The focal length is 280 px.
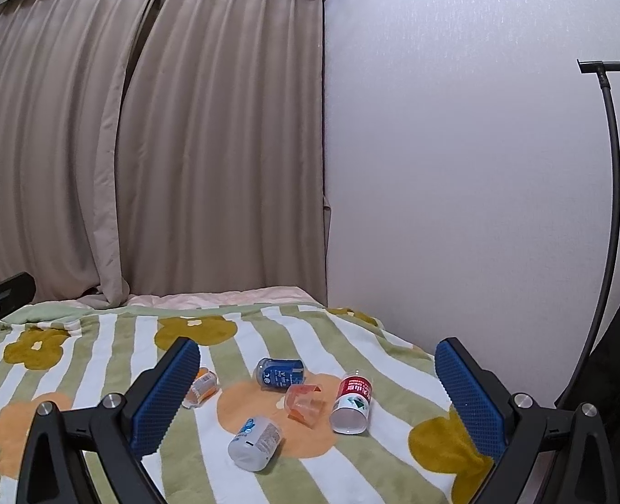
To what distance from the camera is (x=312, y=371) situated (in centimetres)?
54.4

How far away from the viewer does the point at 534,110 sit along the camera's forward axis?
1.262ft

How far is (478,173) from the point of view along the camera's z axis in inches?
22.18

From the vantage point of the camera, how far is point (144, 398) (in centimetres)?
6.9

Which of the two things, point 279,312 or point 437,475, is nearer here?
point 437,475

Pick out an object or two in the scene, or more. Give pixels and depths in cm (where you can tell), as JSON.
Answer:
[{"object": "black rack", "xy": [616, 222]}, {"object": "clear orange cup", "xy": [304, 405]}, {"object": "white cup", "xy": [255, 442], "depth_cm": 28.3}, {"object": "wall", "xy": [452, 177], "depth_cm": 64.0}, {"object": "small orange cup", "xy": [200, 387], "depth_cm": 42.0}, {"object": "blue cup", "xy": [281, 372], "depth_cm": 47.4}]

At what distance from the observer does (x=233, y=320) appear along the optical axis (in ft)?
2.371

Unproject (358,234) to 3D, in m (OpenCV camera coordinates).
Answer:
(0.188, -0.066, 1.072)

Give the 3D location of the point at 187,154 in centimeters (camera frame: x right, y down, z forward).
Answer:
(-49.6, -39.5, 101.1)

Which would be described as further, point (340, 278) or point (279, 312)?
point (340, 278)

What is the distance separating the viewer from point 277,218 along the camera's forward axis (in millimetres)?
1244

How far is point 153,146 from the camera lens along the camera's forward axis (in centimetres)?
93.1

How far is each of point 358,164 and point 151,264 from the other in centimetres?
93.8

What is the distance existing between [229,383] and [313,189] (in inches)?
37.59

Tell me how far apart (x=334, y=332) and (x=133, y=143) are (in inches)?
39.64

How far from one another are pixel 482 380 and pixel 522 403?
1.9cm

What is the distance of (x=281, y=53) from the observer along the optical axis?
3.184 ft
